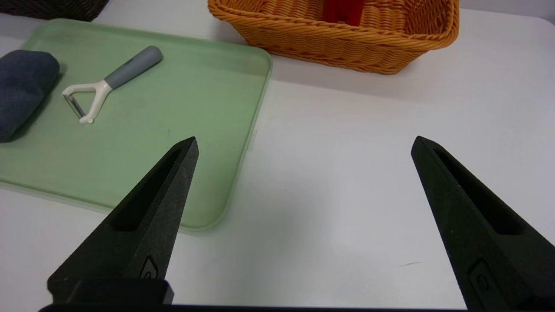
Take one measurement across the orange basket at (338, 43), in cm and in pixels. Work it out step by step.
Real size ≈ 26.0 cm
Edge pixels: (243, 37), (457, 37)
Size in the image = 457 - 243 = 214 px
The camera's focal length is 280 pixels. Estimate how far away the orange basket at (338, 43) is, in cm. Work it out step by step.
Depth = focal length × real size / size in the image = 280 × 26.0 / 214 = 34.0 cm
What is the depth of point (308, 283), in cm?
27.9
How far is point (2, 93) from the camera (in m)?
0.338
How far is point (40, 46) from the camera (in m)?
0.434
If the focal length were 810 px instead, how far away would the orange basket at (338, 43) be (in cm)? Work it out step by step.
Depth = focal length × real size / size in the image = 810 × 26.0 / 214 = 98.4 cm
